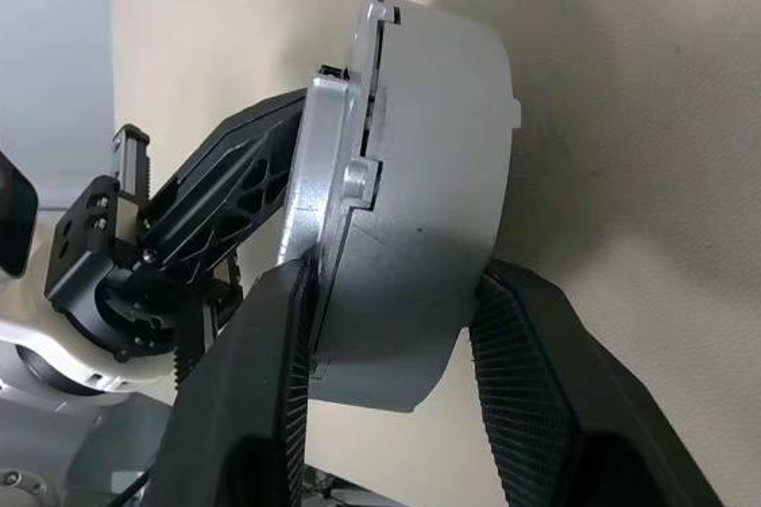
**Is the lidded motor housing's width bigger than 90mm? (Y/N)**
N

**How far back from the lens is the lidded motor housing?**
It's about 81mm away.

